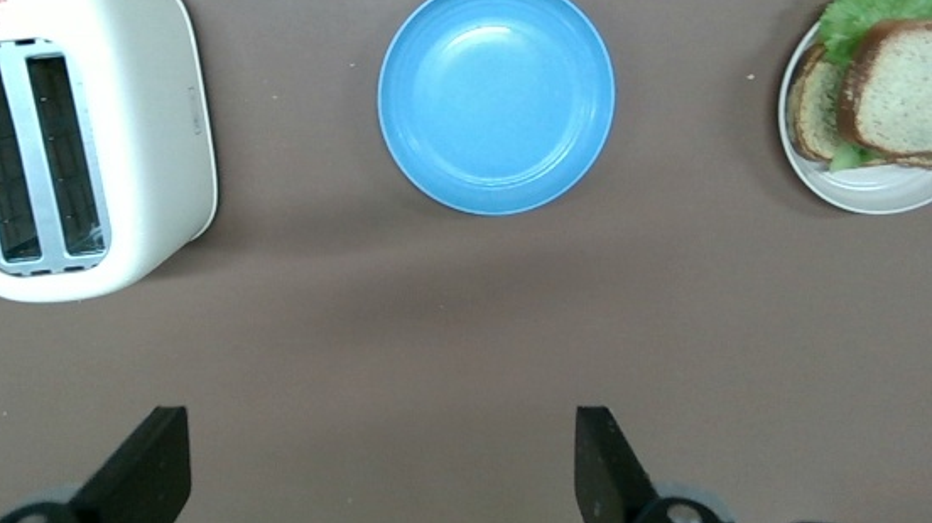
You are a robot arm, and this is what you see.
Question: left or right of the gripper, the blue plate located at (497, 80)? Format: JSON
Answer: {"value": "right"}

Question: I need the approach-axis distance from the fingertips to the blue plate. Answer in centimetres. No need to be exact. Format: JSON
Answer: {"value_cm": 41}

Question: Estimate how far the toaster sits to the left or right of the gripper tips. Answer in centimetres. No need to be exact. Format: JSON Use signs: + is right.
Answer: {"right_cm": -23}

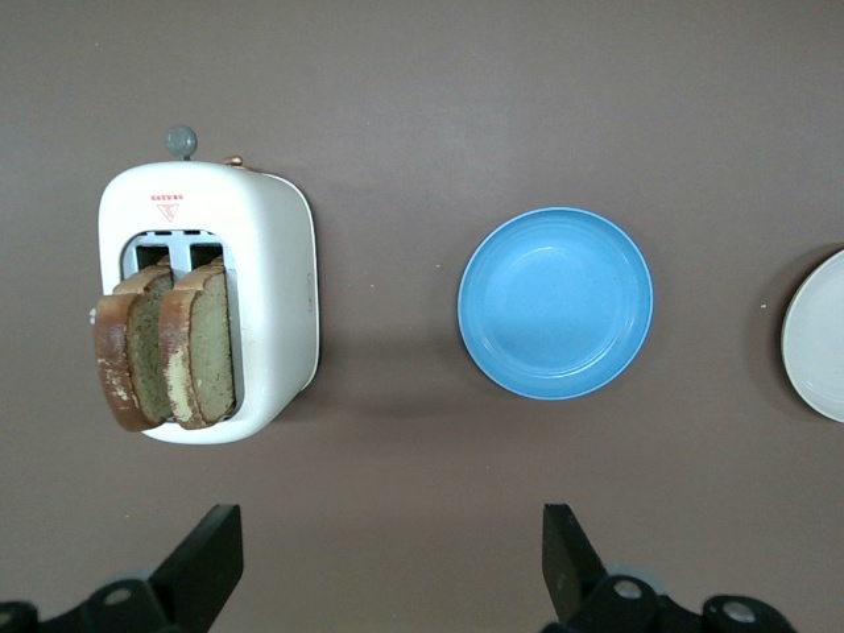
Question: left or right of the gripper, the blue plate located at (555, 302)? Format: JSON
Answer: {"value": "right"}

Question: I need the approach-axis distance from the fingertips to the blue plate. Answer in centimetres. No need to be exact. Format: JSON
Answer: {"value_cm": 38}

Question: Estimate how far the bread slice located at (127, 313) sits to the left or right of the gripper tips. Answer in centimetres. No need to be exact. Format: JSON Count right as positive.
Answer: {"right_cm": -18}

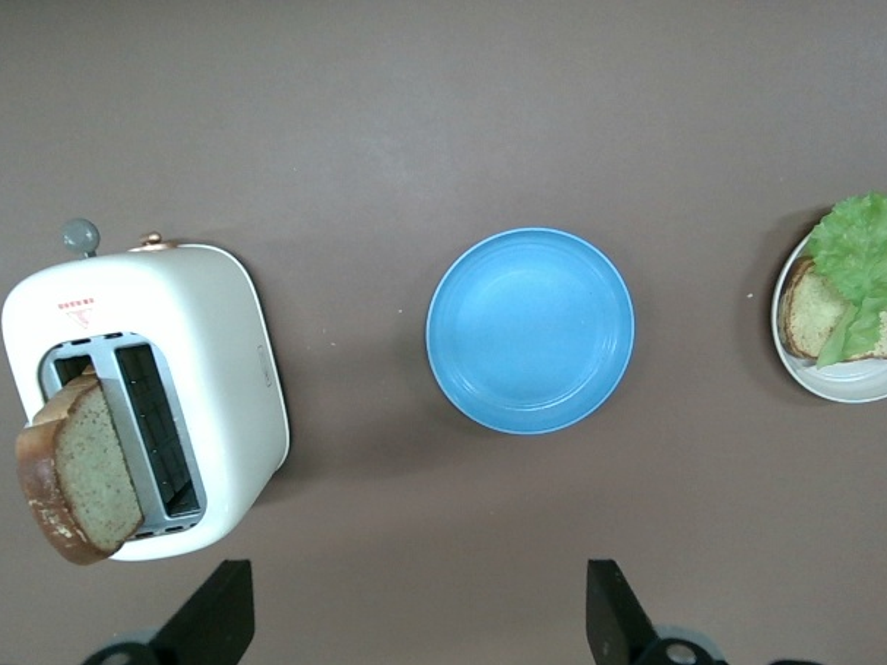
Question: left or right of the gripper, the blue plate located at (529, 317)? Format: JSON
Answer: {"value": "right"}

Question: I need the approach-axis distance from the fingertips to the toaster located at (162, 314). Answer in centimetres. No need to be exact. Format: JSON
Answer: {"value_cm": 22}

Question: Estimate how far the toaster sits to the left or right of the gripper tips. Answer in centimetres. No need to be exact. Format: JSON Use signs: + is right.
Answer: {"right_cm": -19}

